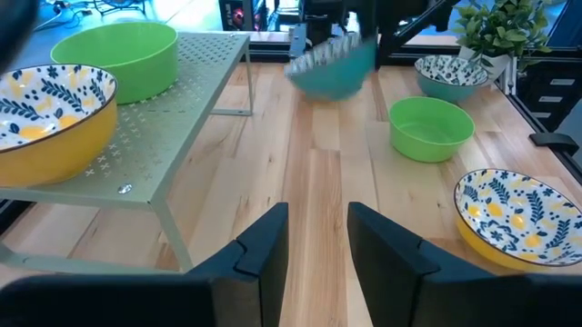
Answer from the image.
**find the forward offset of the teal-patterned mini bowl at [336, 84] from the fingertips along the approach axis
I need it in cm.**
26.0 centimeters

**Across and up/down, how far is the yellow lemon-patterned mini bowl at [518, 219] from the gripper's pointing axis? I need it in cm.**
Right: 24.8 centimeters / down: 11.6 centimeters

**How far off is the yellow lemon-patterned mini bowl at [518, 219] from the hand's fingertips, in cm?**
33.8 centimeters

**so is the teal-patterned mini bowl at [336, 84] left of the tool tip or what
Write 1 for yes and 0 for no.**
0

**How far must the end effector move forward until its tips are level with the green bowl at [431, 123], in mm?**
369 millimeters

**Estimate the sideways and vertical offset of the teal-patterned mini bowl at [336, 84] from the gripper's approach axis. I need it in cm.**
Right: 4.0 centimeters / up: 2.7 centimeters

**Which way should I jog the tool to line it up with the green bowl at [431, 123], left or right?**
Right

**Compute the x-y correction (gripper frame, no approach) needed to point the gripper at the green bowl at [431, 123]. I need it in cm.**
Right: 21.0 centimeters / down: 4.1 centimeters

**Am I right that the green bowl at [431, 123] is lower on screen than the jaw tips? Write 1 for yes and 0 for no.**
0

